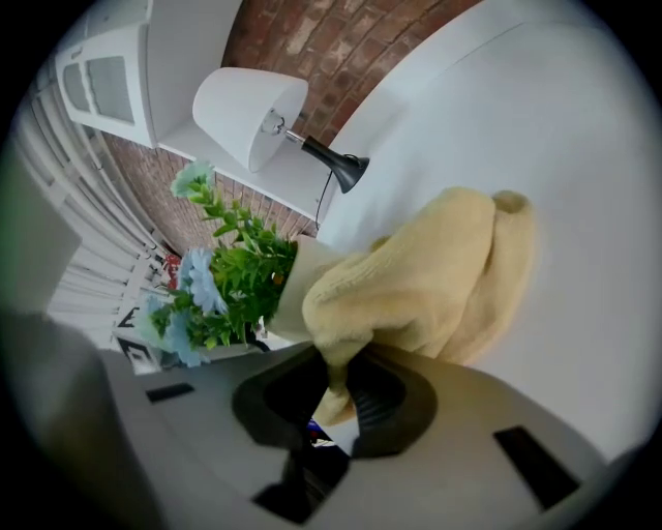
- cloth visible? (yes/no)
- yes
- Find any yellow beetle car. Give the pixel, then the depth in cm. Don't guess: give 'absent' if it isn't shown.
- absent
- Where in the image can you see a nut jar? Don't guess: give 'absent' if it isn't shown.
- absent
